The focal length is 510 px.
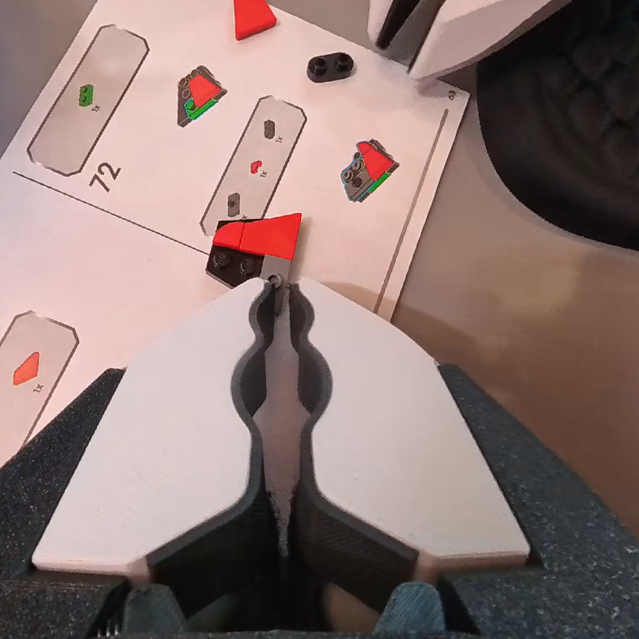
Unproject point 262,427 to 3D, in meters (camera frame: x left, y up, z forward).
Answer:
(0.017, -0.031, 0.145)

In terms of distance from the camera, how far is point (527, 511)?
7.1cm

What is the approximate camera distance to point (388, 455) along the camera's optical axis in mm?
79

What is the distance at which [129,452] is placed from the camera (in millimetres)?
77

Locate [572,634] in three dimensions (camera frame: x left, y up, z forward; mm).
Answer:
(-27, -35, 58)

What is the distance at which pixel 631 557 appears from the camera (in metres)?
0.07

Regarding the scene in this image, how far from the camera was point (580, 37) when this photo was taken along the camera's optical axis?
18.1 cm

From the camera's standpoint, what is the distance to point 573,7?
18.3 cm

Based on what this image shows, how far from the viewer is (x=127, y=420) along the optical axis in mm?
83

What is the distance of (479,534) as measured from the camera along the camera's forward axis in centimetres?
6.8

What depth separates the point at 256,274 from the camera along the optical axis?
0.494 ft

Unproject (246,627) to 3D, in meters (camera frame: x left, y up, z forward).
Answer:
(0.020, -0.081, 0.132)
